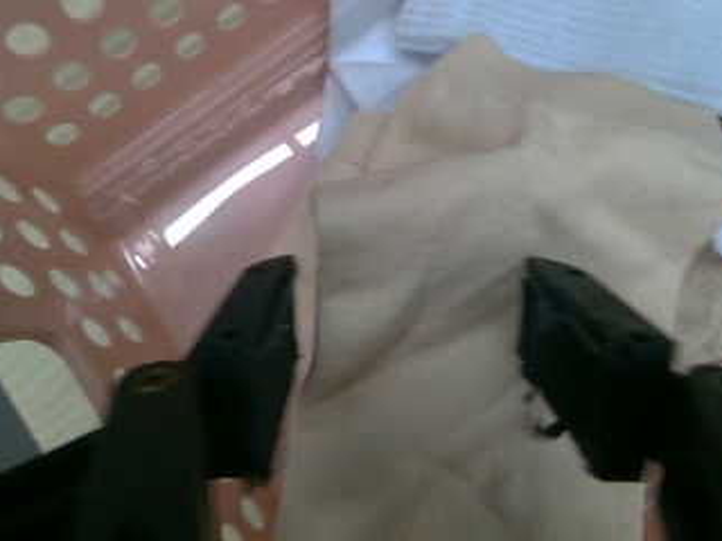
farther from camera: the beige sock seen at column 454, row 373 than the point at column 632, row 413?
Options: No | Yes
Yes
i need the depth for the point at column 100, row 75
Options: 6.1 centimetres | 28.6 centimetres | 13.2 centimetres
13.2 centimetres
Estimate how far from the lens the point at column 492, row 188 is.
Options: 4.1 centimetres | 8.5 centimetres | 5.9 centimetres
8.5 centimetres
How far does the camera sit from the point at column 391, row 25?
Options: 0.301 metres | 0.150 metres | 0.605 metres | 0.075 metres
0.150 metres
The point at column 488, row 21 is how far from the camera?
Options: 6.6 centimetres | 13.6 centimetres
13.6 centimetres
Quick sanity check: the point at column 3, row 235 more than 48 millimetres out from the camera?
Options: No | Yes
Yes
